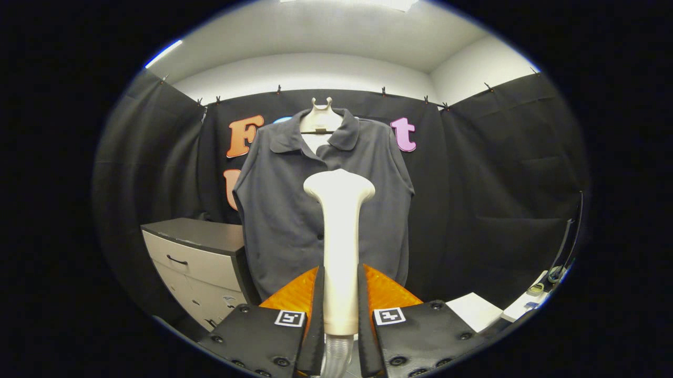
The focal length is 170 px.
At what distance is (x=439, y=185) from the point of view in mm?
1106

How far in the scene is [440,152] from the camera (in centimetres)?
111.3

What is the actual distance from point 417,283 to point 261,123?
6.070 ft

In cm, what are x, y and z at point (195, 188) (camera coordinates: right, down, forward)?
(-112.4, -6.7, 97.7)

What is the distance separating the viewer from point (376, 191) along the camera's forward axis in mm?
436

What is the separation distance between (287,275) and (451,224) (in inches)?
47.18

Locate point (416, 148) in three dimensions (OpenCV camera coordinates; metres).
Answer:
(0.536, -0.384, 1.100)

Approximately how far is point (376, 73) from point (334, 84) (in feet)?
1.655

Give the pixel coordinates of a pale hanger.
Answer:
(320, 119)

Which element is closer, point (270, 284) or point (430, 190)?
point (270, 284)

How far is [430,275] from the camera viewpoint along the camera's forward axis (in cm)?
111.1

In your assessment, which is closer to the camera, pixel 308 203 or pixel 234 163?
pixel 308 203

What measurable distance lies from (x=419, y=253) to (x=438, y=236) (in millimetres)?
208

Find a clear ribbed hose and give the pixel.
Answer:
(336, 357)

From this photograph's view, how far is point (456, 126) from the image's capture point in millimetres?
1060

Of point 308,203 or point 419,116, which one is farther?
point 419,116

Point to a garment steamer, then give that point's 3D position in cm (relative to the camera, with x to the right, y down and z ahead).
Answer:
(340, 247), at (0.0, 5.1, 14.4)

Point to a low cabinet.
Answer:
(197,257)

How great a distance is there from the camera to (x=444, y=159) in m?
1.113

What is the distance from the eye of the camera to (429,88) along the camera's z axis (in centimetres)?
133.9

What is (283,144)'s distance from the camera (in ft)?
1.398

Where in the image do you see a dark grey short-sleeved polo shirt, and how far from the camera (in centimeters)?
(294, 210), 41.9 centimeters
